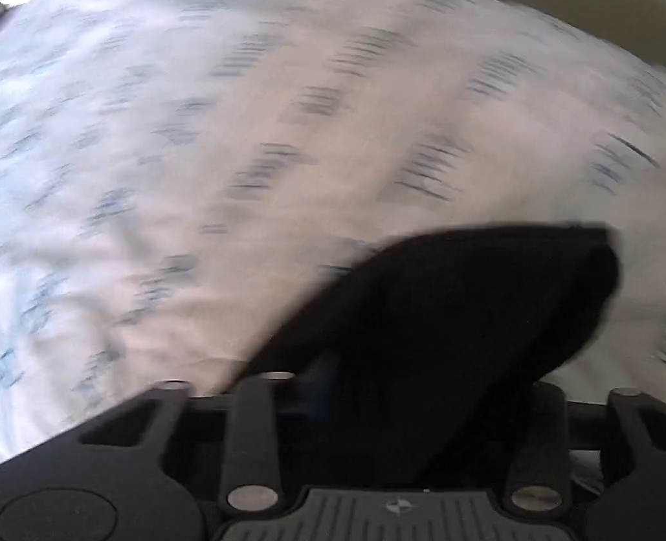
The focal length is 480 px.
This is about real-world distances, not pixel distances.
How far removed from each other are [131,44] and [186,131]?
0.361 feet

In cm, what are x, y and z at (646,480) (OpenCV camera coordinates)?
(4.6, 3.3, 5.7)

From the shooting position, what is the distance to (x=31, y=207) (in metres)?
0.245

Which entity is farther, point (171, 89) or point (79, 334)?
point (171, 89)

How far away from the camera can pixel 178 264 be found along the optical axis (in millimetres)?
197

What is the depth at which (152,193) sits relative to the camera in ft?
0.707

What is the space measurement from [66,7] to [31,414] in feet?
1.131

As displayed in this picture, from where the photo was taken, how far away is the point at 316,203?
0.614 feet

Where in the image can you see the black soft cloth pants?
(455, 302)

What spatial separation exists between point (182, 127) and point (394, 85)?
106mm

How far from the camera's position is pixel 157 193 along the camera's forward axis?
0.214 metres

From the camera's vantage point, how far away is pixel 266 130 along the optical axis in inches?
8.19

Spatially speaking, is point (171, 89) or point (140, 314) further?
point (171, 89)

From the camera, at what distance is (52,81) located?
28.9cm

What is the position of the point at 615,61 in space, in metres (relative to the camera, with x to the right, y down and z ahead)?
(0.144, -0.108, 0.201)

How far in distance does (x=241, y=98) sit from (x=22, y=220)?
153mm

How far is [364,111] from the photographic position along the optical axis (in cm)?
19.8

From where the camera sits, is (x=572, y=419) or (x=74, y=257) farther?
(x=74, y=257)
